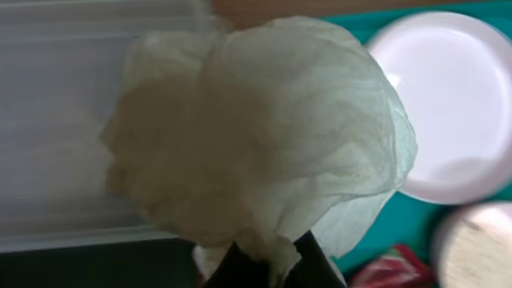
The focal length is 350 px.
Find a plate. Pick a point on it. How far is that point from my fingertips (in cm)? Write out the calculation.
Where the fingertips would meet: pixel (272, 221), depth ≈ 9.5 cm
Plate: pixel (458, 71), depth ≈ 35.5 cm
Forward = object depth − fingertip depth = 35.5 − 9.5 = 26.0 cm
Right of the fingertips ≈ 18.9 cm
Down from the fingertips ≈ -6.2 cm
Straight-line distance = √(forward² + right² + down²) = √(26.0² + 18.9² + (-6.2)²) = 32.7 cm
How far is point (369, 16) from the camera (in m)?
0.35
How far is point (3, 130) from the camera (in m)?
0.34
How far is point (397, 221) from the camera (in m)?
0.35
